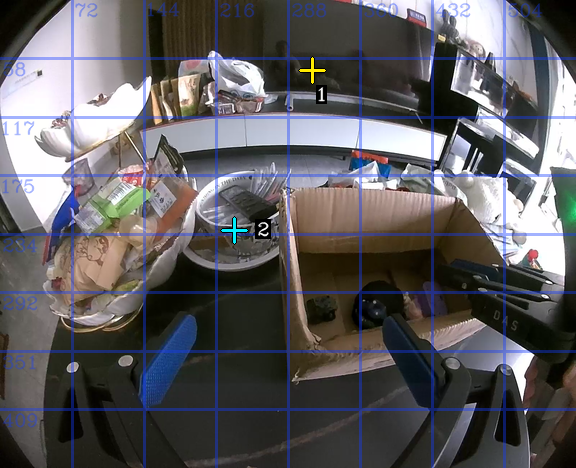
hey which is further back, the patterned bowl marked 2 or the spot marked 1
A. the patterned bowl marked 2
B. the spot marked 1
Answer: B
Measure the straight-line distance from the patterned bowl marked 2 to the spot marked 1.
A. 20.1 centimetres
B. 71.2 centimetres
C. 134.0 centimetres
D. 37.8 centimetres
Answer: C
